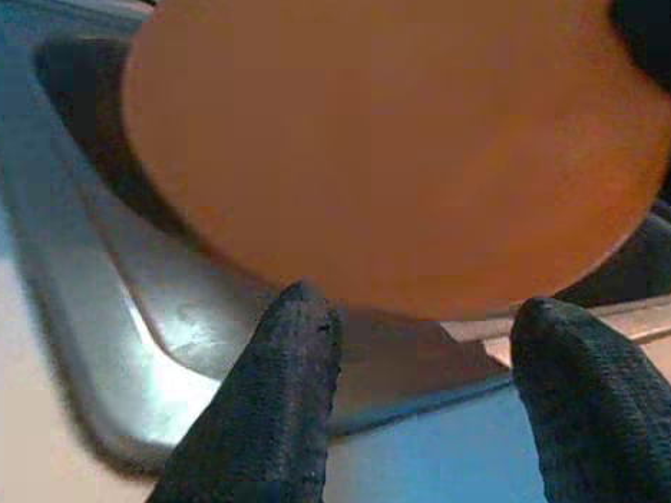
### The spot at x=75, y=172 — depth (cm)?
Maybe 23.0 cm.

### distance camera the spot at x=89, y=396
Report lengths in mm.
Looks like 135 mm.

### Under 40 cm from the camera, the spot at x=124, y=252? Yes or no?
yes

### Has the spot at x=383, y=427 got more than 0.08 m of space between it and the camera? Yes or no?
yes

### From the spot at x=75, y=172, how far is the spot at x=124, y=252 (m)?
It comes to 0.059 m.

